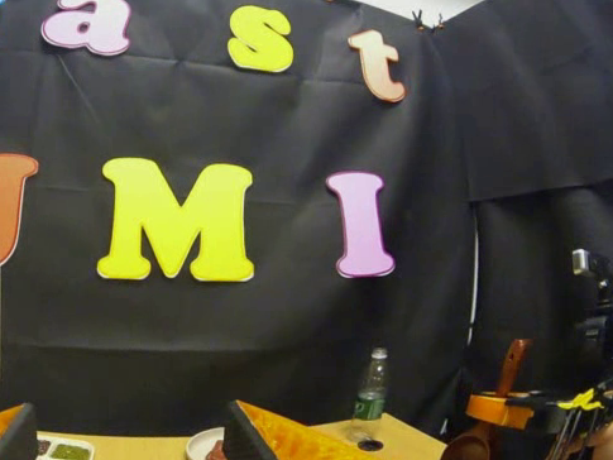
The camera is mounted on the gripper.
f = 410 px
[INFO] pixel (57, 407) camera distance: 638 mm
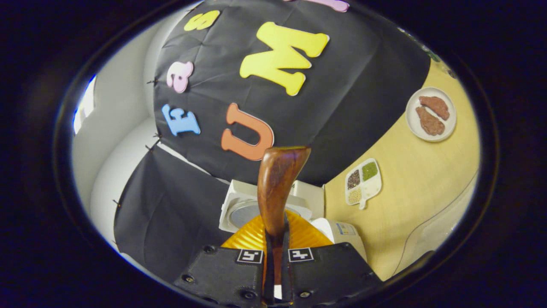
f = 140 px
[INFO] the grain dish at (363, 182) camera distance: 428 mm
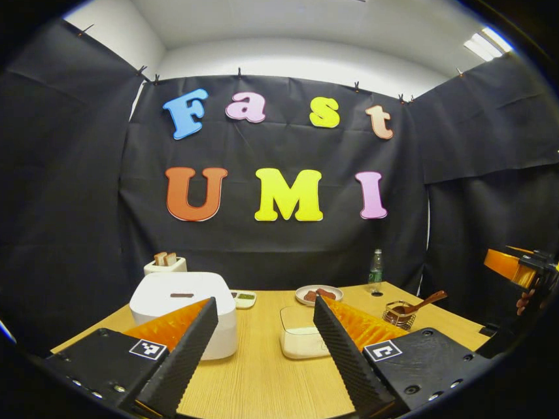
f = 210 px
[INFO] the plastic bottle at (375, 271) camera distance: 797 mm
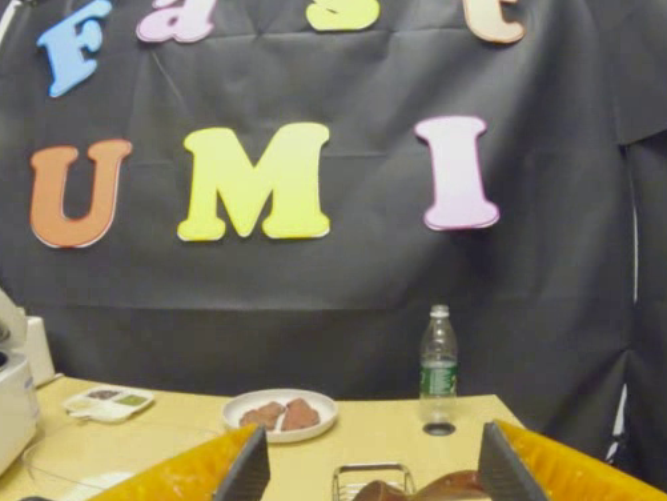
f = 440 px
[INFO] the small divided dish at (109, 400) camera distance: 702 mm
